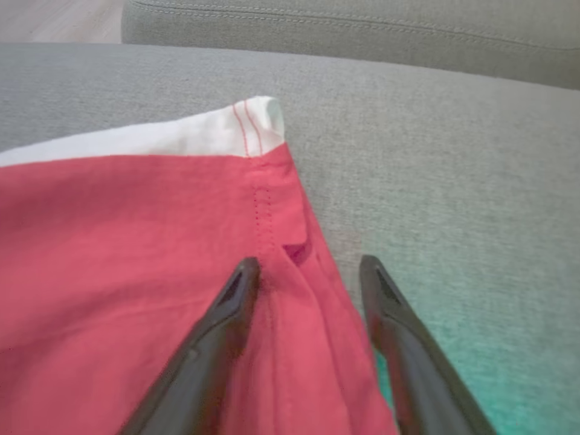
pixel (x=531, y=28) camera range = 27.8 cm
range to pixel (x=206, y=20) = 33.0 cm
pixel (x=417, y=51) depth estimate = 30.0 cm
